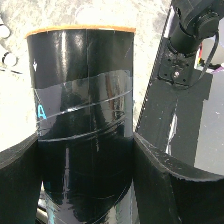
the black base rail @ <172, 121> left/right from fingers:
15.4 centimetres right.
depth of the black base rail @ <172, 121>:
36.1 centimetres.
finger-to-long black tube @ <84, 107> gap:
6.0 centimetres.
